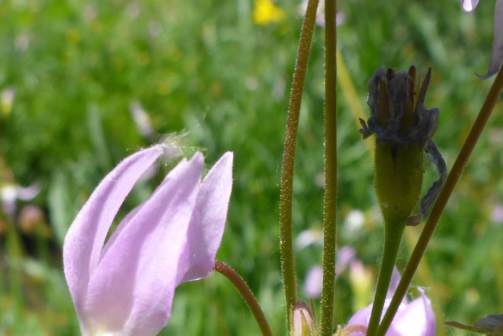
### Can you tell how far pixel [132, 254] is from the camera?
7.9 centimeters

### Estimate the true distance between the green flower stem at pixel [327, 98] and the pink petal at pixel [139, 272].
2.1 centimeters

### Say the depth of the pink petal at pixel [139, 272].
7.9 centimeters

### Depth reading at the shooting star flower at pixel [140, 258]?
7.9 centimeters

